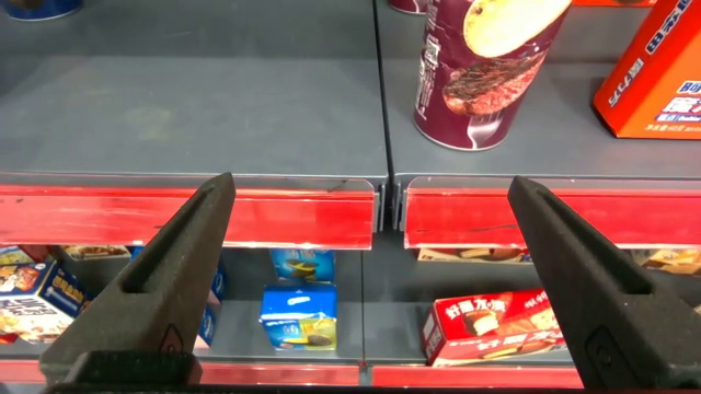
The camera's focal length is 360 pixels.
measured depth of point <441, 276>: 61.2 cm
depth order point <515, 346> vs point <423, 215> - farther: Point <515, 346>
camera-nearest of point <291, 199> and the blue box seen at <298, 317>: Point <291, 199>
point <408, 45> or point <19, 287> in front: Point <408, 45>
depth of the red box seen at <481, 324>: 45.8 cm
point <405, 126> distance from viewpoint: 24.6 cm
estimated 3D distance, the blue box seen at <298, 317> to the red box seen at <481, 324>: 23.3 cm
